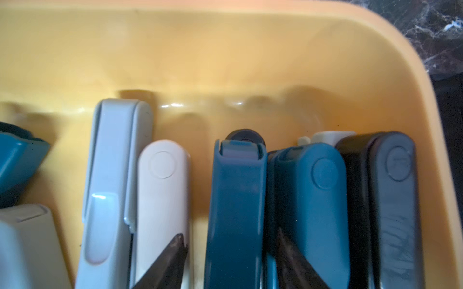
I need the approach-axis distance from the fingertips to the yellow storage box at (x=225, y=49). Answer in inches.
The yellow storage box at (x=225, y=49): 1.6 inches.

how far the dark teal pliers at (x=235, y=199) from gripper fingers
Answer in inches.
Roughly 1.3 inches.

